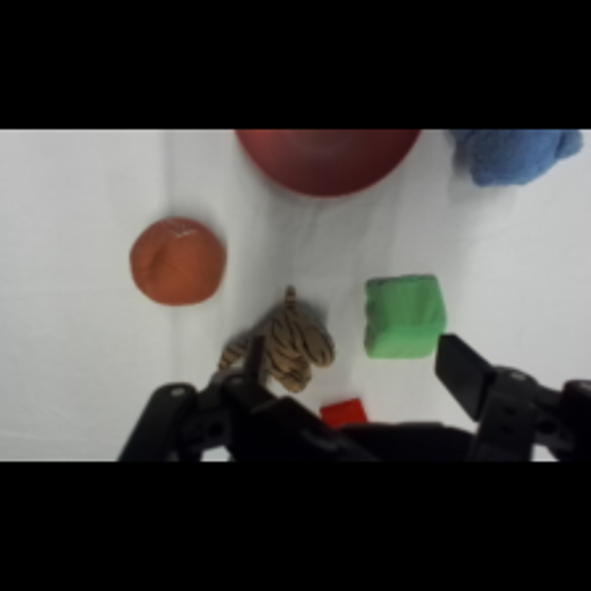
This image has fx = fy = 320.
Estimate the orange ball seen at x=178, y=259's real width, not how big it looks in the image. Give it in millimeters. ~92 mm.
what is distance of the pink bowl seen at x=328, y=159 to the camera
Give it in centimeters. ~33.7 cm.
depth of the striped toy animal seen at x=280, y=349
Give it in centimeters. ~34.8 cm.
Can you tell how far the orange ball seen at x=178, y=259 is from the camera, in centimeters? ~30.7 cm.
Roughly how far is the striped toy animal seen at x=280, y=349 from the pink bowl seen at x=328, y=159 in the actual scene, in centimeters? ~21.0 cm.
